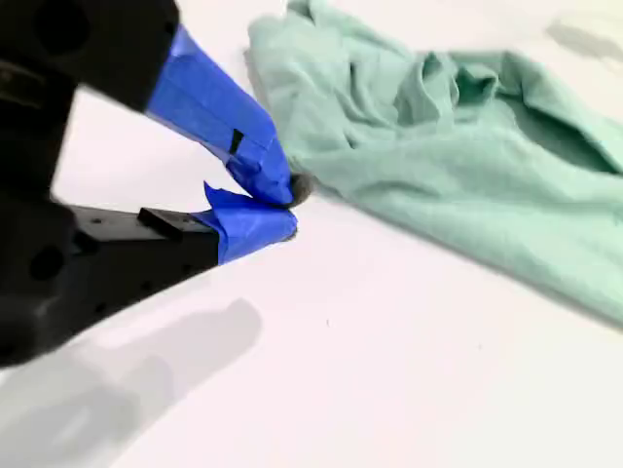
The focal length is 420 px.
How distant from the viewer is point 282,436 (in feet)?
0.432

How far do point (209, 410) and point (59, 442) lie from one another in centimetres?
4.3

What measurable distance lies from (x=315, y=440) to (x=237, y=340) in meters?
0.045

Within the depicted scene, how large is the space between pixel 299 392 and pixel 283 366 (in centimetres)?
1.1

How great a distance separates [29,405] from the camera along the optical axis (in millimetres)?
134

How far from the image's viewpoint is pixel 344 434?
0.134 m

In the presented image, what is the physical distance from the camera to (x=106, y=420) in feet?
0.434

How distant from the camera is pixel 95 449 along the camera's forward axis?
0.127 metres

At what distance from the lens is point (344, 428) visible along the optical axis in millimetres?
134

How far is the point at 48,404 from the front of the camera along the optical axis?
0.135 m

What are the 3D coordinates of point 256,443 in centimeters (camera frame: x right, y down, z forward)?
(-2.3, 7.3, 13.0)

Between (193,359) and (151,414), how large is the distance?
21 millimetres

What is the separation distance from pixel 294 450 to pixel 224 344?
0.045 m

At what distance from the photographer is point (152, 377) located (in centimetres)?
14.2

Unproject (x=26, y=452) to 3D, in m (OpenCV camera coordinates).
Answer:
(-0.089, 0.073, 0.125)

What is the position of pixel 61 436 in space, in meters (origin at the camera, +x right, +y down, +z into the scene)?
(-0.081, 0.069, 0.129)

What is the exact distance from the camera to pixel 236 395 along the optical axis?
0.139 meters

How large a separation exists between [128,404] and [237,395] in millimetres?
33
